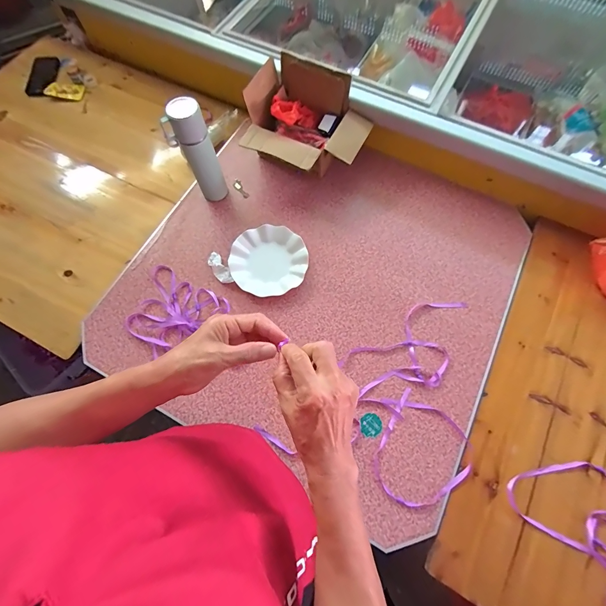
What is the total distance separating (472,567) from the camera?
0.534 meters

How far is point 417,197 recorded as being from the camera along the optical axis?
80.8 cm

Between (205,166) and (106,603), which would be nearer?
(106,603)

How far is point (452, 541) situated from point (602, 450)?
351 mm

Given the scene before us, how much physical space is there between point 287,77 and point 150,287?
1.977 ft

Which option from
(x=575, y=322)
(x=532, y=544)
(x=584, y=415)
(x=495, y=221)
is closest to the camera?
(x=532, y=544)

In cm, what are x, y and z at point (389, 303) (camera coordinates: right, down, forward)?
(19.9, 0.2, 71.1)

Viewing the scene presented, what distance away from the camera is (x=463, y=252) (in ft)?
2.472

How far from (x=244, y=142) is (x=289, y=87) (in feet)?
0.617

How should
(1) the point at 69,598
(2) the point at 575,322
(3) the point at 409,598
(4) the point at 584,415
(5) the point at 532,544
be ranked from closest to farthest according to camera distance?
(1) the point at 69,598, (5) the point at 532,544, (4) the point at 584,415, (2) the point at 575,322, (3) the point at 409,598

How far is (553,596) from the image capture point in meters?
0.527

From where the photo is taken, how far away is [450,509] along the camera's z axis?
581 millimetres

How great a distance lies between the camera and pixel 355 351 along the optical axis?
677 millimetres

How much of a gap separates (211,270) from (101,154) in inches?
23.11

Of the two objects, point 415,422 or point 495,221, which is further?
point 495,221

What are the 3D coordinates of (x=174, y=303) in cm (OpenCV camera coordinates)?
(-29.7, 0.1, 71.4)

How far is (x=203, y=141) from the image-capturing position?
652mm

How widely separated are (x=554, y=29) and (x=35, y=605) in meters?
1.741

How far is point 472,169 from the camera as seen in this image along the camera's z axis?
775 millimetres

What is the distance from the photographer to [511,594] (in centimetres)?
53.0

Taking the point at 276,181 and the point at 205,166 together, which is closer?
the point at 205,166

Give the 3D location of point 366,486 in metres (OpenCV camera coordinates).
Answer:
(0.120, 0.349, 0.586)

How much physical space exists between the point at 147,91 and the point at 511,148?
43.15 inches
